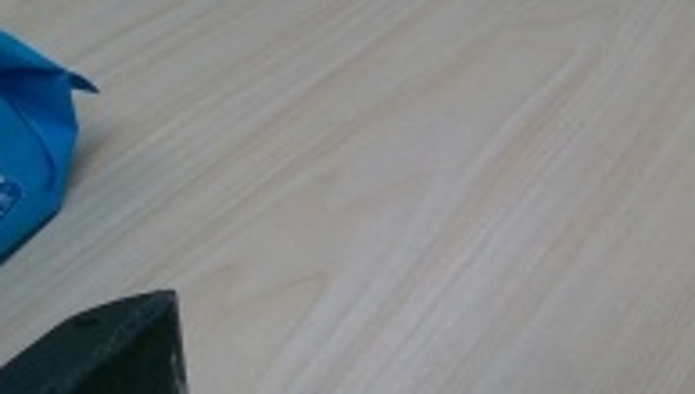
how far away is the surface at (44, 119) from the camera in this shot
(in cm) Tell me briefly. Close to 21.7cm.
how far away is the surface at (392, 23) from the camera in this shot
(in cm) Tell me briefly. Close to 26.8cm.
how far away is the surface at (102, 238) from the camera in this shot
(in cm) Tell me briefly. Close to 20.9cm.
